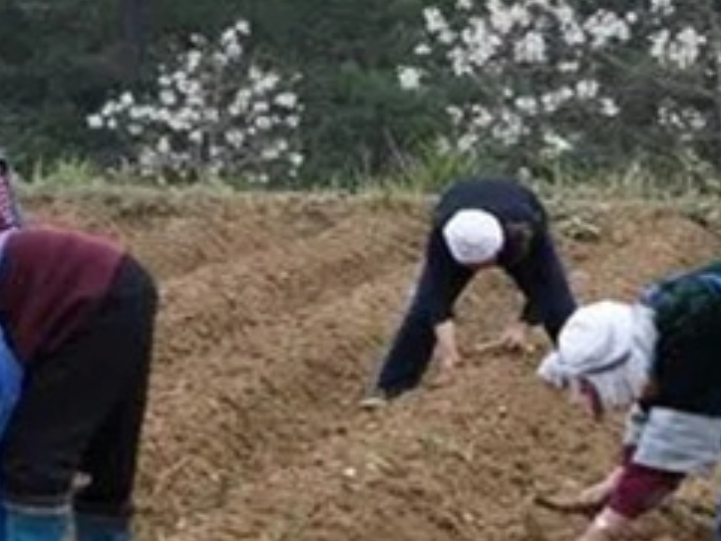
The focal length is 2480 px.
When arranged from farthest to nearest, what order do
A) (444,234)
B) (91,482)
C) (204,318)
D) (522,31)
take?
(522,31) → (204,318) → (444,234) → (91,482)

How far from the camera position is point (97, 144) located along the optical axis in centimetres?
3181

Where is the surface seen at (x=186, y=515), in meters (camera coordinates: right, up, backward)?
(-0.58, -0.82, -8.40)

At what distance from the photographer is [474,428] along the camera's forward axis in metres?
9.36

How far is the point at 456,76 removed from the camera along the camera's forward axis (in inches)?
1176

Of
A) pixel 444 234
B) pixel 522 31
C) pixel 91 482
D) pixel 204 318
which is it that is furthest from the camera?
pixel 522 31

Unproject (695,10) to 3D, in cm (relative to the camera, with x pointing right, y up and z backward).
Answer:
(432, 336, -3173)

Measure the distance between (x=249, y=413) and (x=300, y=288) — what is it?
431 cm

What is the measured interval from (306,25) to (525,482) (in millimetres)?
22399

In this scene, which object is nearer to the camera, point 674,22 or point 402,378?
point 402,378

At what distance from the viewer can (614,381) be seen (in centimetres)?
644

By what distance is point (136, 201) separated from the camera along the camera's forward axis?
58.6 feet

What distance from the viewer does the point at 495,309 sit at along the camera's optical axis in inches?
537

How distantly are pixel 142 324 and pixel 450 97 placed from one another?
22703 millimetres

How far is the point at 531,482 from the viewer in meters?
8.99

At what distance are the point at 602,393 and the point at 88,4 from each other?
25831 millimetres

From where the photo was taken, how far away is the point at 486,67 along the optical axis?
95.9 feet

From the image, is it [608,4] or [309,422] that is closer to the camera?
[309,422]

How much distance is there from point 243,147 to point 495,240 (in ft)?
65.8

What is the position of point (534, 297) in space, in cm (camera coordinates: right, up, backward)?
(70, -11, -1007)

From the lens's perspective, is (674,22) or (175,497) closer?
(175,497)

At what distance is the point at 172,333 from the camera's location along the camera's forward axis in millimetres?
12184

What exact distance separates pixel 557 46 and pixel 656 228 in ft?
45.0
